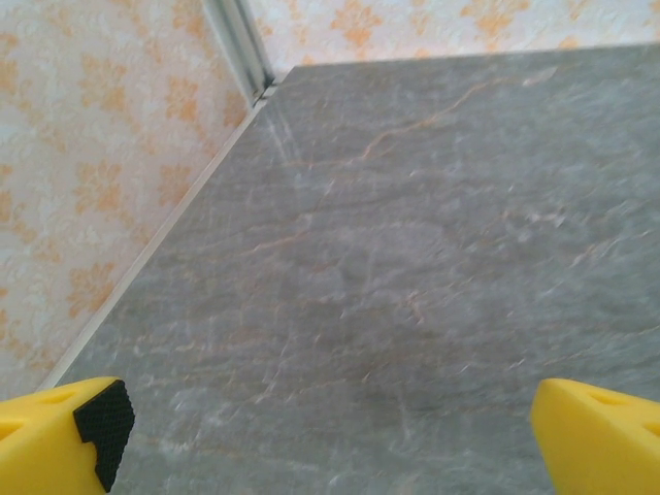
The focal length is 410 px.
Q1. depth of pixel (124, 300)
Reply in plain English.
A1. Pixel (124, 300) has a depth from the camera of 0.317 m.

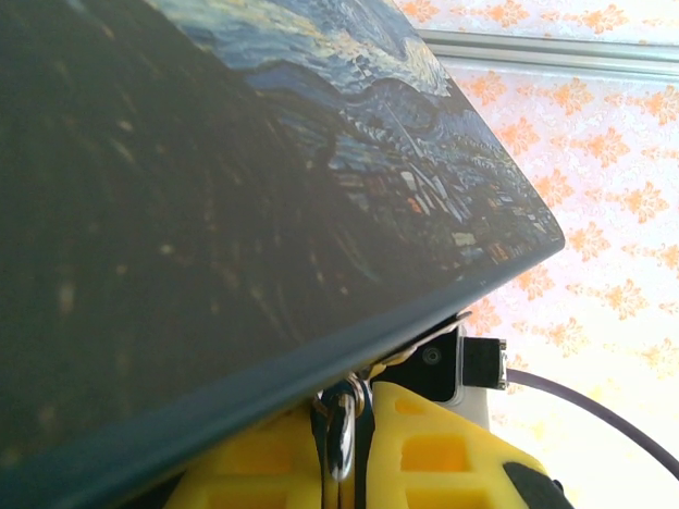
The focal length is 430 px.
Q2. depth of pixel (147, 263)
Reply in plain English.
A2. Pixel (147, 263) has a depth from the camera of 0.046 m.

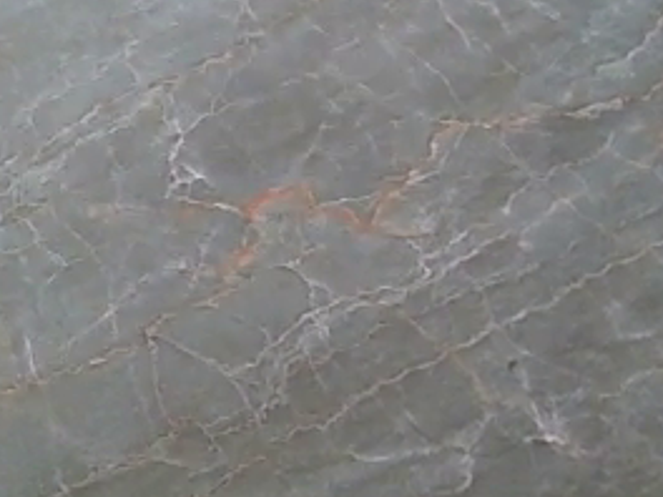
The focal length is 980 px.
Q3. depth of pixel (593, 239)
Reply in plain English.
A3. Pixel (593, 239) has a depth from the camera of 0.213 m.

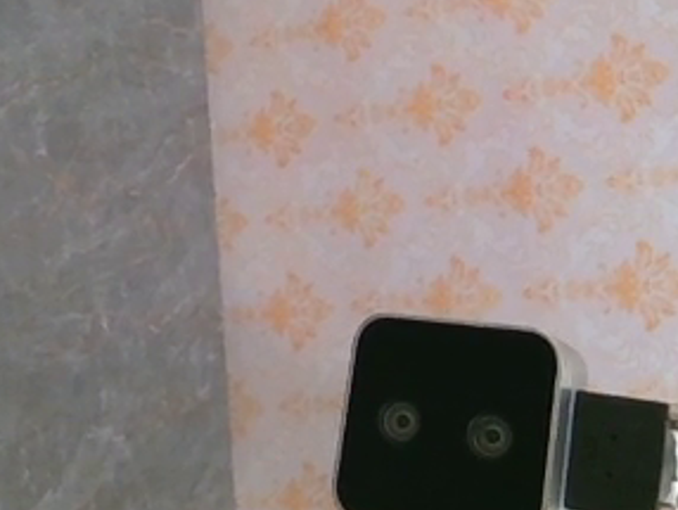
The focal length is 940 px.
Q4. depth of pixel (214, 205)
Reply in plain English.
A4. Pixel (214, 205) has a depth from the camera of 0.733 m.

